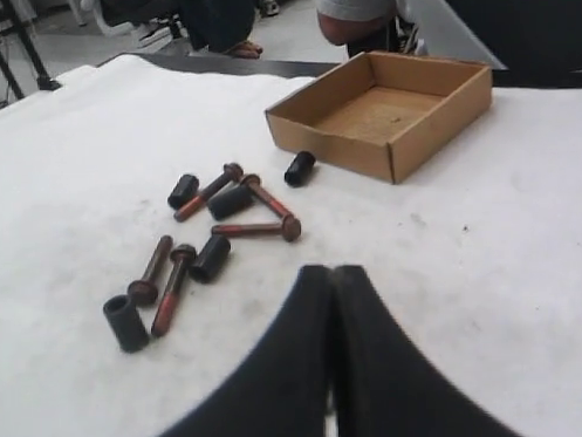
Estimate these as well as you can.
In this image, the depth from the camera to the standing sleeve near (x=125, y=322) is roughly 34.9 centimetres.
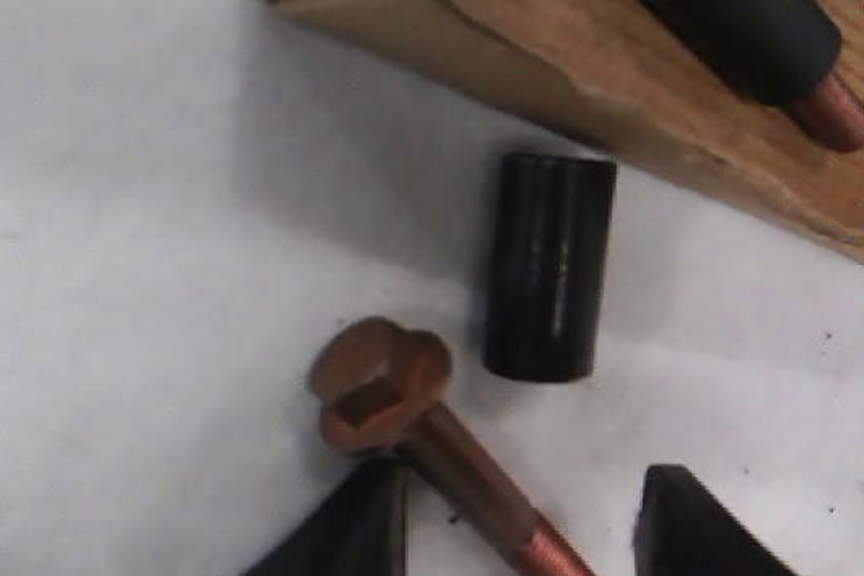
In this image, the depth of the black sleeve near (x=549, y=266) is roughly 11.6 centimetres.
